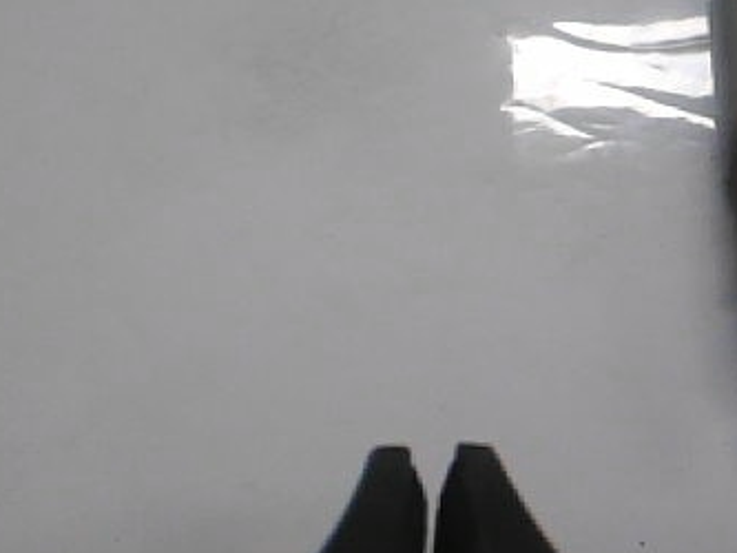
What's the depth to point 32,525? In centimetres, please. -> About 26.3 cm.
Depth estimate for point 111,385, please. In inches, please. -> It's roughly 10.7 in from the lens.
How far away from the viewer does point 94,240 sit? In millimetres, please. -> It's roughly 283 mm from the lens.
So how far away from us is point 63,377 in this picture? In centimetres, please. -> About 27.3 cm from the camera.
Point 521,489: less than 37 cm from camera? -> yep
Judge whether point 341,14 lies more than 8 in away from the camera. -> yep
